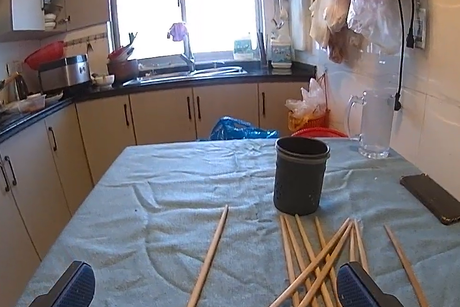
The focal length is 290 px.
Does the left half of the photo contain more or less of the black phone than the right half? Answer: less
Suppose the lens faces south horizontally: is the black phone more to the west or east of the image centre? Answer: west
